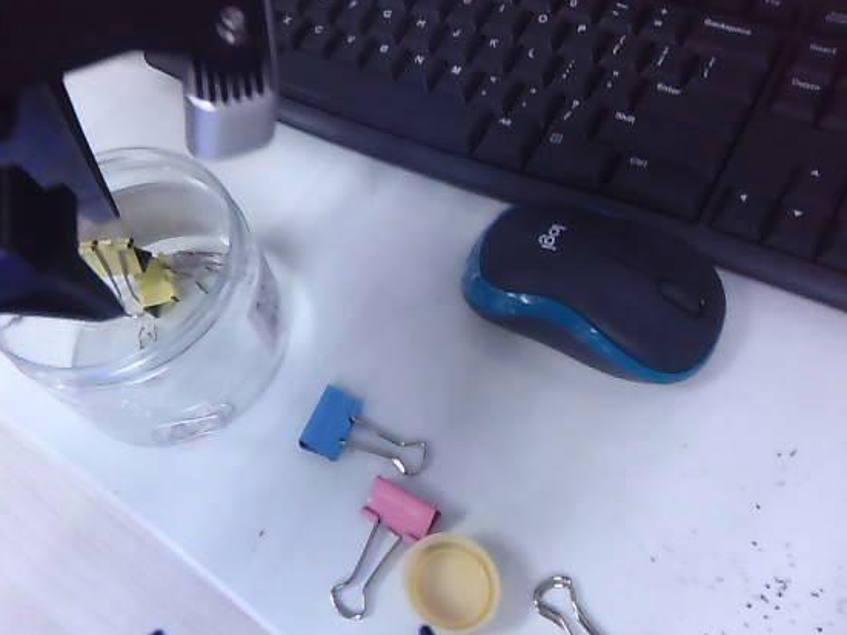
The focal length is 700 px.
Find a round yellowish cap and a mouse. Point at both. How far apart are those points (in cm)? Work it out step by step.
Round yellowish cap: pixel (452, 583), depth ≈ 24.1 cm
Mouse: pixel (606, 289), depth ≈ 25.0 cm
Offset across the image ≈ 11.6 cm
Depth offset = 25.0 - 24.1 = 0.9 cm
Distance = √(offset across the image² + depth offset²) = √(11.6² + 0.9²) = 11.6 cm
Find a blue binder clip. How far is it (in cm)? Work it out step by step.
Pixel: (326, 435)
Edge pixels: (312, 414), (421, 468)
Apparent span = √((421 - 312)² + (468 - 414)²) = 122 px
Physical span ≈ 4.7 cm
Depth = focal length × physical span / apparent span = 700 × 4.7 / 122 = 27.0 cm
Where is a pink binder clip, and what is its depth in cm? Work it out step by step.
Pixel: (408, 517)
Edge pixels: (340, 613), (409, 493)
Apparent span = √((409 - 340)² + (613 - 493)²) = 138 px
Physical span ≈ 4.8 cm
Depth = focal length × physical span / apparent span = 700 × 4.8 / 138 = 24.3 cm
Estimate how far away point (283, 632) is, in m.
0.247
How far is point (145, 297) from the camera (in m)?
0.304
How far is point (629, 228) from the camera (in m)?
0.261
